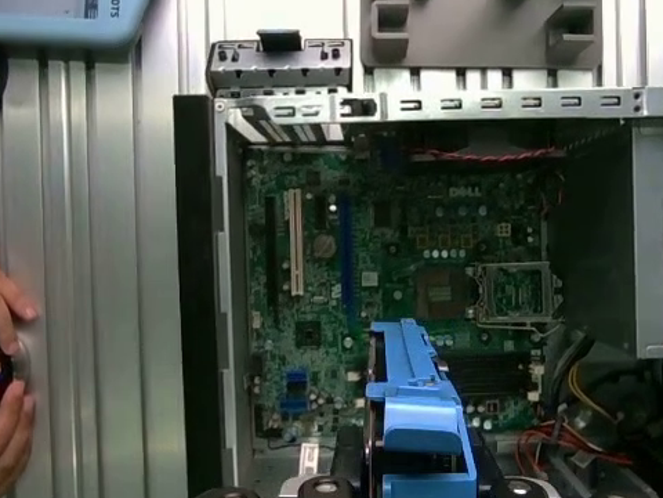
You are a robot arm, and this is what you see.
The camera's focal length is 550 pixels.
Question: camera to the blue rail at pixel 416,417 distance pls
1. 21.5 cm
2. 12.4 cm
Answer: 2.

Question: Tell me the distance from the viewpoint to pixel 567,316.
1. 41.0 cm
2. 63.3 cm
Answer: 1.

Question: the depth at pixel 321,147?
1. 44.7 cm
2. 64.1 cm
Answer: 1.

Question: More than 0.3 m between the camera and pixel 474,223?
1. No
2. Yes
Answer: 2.

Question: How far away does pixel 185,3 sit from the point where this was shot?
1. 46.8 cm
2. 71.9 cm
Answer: 1.

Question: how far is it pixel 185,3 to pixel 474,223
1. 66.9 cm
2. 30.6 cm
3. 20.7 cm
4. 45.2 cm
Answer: 2.

